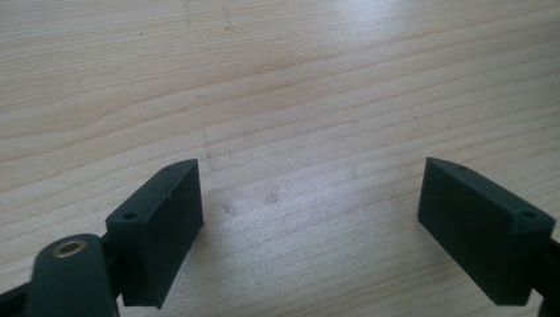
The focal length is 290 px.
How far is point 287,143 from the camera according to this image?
0.124 m

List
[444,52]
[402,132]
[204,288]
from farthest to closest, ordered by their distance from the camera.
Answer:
1. [444,52]
2. [402,132]
3. [204,288]

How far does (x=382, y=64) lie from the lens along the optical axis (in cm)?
14.4

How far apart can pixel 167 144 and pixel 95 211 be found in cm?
3.7

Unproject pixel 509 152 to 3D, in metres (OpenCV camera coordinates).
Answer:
(0.102, -0.003, 0.127)

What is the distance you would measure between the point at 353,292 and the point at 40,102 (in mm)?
155

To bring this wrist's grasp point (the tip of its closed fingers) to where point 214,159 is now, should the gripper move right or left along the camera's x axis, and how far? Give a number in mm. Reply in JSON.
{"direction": "left", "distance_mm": 37}

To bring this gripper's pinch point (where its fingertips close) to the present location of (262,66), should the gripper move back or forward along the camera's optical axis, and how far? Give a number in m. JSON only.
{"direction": "forward", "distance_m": 0.027}

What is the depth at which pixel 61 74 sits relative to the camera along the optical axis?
0.134m

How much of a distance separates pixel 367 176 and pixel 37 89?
153 millimetres

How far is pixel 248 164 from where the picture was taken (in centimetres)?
12.0

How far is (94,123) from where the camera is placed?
125 mm

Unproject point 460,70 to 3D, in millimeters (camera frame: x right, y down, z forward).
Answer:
(91, -45, 144)

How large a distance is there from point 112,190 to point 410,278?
0.118m

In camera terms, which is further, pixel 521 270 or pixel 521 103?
pixel 521 103

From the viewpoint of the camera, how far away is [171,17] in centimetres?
15.2

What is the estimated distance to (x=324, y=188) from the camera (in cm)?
11.7

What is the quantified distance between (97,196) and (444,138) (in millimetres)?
149

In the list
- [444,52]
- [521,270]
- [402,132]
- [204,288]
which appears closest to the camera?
[521,270]

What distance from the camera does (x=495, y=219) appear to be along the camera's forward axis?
0.065 m

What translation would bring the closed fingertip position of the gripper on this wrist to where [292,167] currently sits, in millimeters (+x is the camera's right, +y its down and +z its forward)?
(-4, -4, 7)

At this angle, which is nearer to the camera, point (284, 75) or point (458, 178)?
point (458, 178)

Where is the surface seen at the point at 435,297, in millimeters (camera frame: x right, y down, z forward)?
(55, 50, 102)

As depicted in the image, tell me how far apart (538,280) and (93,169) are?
0.144 metres

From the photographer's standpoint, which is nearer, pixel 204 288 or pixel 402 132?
pixel 204 288

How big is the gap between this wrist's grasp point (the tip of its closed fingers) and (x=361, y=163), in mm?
27

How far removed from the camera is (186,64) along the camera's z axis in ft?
0.457
